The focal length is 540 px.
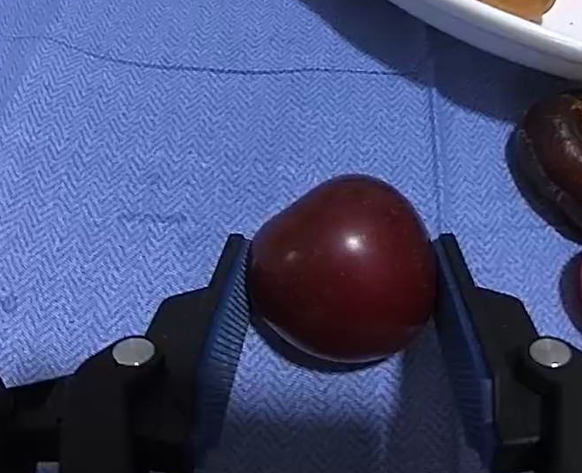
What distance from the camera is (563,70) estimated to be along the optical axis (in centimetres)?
14.0

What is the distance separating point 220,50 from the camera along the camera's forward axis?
170mm

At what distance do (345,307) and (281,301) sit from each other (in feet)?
0.044

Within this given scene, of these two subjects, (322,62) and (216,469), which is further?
(322,62)

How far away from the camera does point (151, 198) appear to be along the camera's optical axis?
144 millimetres

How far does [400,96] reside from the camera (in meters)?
0.163

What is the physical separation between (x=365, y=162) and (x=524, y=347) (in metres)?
0.083

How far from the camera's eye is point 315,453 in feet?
0.380

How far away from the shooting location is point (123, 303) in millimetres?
130

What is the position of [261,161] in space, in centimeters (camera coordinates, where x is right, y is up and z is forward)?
(-0.8, 2.1, 15.1)

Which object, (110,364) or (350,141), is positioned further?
(350,141)

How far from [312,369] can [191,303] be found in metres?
0.038

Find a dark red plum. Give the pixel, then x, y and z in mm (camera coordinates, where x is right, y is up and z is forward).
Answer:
(343,268), at (10, -6, 101)

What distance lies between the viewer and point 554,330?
129 millimetres

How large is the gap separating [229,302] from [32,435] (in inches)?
1.82

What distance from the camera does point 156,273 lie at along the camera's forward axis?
13.4cm

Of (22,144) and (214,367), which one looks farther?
(22,144)

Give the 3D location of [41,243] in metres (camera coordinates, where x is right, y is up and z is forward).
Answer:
(-0.067, -0.005, 0.136)
